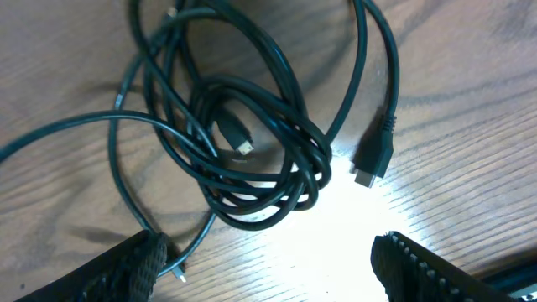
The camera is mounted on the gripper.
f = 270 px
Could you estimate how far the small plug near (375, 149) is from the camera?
~19 cm

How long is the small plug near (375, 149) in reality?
~5 cm

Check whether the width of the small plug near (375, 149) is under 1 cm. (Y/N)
N

